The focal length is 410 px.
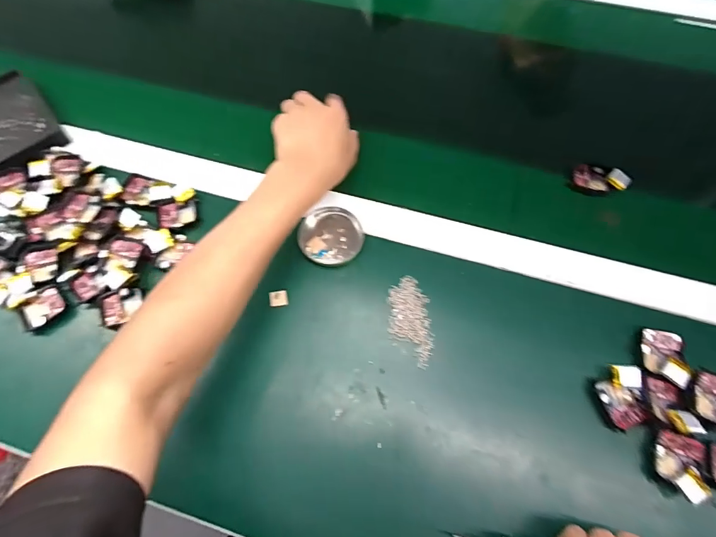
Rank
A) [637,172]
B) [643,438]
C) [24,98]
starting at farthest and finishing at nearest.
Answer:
[637,172] > [24,98] > [643,438]

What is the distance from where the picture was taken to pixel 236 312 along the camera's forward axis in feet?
1.068

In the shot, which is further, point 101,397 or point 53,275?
point 53,275

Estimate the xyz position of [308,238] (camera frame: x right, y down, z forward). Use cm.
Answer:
(-5.3, -3.2, 43.7)

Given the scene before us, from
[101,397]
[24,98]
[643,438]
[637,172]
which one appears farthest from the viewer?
[637,172]

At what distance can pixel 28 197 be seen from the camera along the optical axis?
436 millimetres

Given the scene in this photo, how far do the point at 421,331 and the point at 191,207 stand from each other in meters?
0.280

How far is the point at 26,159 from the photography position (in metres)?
0.462

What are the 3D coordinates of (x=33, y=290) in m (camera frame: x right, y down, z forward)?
(-0.328, 0.022, 0.411)

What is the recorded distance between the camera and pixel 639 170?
101.9 cm

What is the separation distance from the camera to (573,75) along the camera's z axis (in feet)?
3.604

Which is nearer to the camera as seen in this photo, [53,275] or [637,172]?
[53,275]

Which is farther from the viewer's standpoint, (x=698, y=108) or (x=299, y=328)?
(x=698, y=108)

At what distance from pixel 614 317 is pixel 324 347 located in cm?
28.5

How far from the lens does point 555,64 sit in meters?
1.021

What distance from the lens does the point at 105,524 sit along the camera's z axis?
201mm

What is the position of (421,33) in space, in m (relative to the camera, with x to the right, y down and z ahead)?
(0.118, -0.444, 0.782)

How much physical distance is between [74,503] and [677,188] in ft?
4.121

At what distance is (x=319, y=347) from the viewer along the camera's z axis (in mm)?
430

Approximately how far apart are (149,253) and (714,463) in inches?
21.71

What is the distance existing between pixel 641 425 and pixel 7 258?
2.083 ft

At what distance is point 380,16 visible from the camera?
2.615 ft
